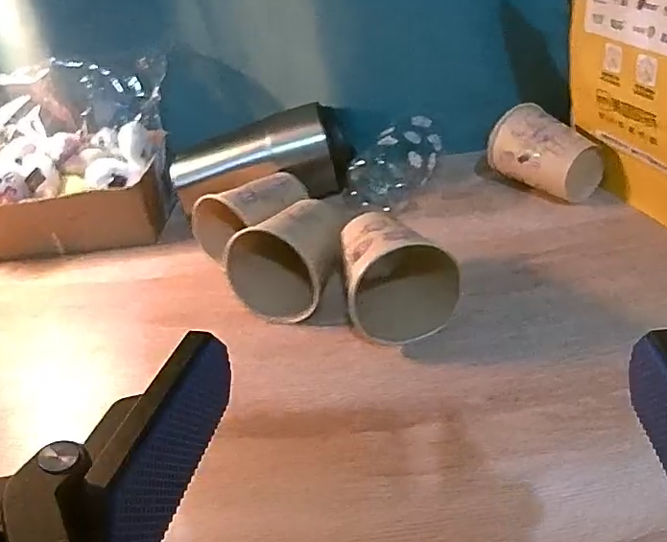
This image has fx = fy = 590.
(1) How far is point 16,52 from where the picture was taken in millimeters?
Solution: 548 millimeters
(2) Can you see whether point 314,528 or point 277,88 is farther from the camera?
Solution: point 277,88
(3) Taking depth into account, what's the distance between point 16,52 and point 277,88 in millimeters?
Solution: 300 millimeters
(4) the depth at point 551,402 in millimeters?
Solution: 309 millimeters
(5) Length of the straight line joining point 314,528 and point 246,420 in millimeters?
Solution: 90 millimeters
(6) Depth reading at point 527,306 in millimeters?
Solution: 379 millimeters
